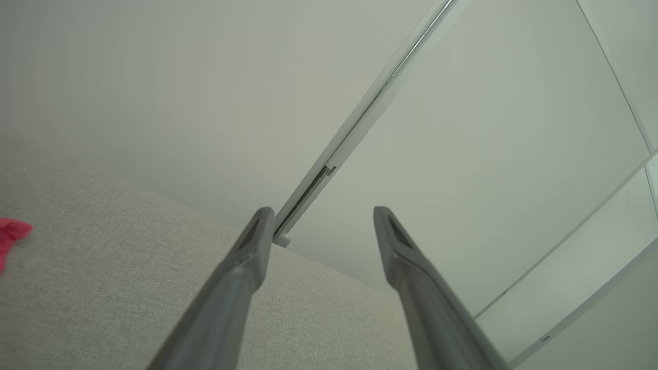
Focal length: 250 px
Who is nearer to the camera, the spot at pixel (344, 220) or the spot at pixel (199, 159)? the spot at pixel (199, 159)
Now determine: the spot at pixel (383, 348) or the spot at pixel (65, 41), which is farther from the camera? the spot at pixel (65, 41)
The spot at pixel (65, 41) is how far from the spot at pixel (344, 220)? approximately 806 mm
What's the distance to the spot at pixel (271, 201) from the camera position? approximately 759 mm
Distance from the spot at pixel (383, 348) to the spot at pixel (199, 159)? approximately 610 mm
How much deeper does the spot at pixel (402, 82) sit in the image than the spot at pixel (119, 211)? approximately 360 mm
